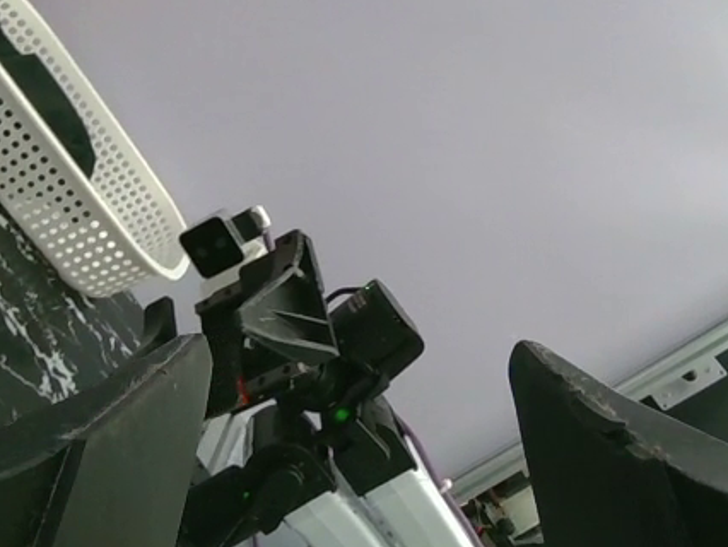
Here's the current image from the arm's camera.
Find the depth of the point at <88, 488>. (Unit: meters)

Maybe 0.087 meters.

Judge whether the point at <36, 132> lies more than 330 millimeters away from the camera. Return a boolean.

true

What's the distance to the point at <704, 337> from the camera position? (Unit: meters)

Around 0.895 meters.

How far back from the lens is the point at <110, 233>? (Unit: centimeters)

Somewhere near 61.5 centimeters.

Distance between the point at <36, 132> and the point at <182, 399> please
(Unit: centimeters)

It comes to 52.7 centimeters.

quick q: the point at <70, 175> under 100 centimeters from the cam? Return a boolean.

true

